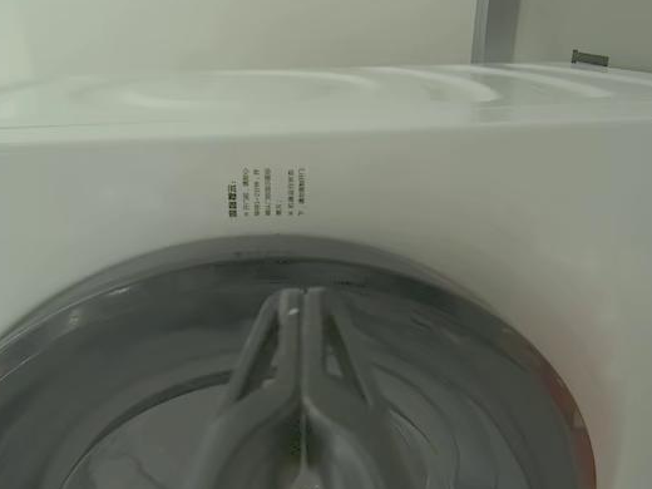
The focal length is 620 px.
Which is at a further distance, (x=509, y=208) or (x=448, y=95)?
(x=448, y=95)

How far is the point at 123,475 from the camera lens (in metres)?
0.420

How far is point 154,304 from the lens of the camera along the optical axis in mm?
349

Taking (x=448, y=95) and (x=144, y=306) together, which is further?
(x=448, y=95)

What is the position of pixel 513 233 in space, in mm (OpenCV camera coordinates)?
(119, -7, 391)

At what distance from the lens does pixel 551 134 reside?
37.8cm

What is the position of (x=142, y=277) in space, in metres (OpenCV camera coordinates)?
(-0.103, 0.019, 0.345)

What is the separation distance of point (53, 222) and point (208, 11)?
58.7 centimetres

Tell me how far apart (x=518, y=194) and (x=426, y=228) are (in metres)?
0.061

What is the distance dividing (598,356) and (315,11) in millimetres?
638

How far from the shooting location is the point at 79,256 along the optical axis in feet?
1.186

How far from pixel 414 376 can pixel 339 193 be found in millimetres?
128

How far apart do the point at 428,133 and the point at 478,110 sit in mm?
67

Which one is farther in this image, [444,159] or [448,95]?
[448,95]

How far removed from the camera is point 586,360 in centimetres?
42.2

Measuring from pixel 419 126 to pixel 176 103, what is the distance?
205 millimetres

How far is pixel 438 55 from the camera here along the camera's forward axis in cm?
91.8

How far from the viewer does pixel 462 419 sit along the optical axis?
0.405 metres

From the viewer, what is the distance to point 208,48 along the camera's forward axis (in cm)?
87.2

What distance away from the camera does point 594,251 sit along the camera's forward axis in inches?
15.82

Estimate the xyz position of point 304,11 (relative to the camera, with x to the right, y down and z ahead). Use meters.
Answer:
(-0.030, -0.320, 0.875)
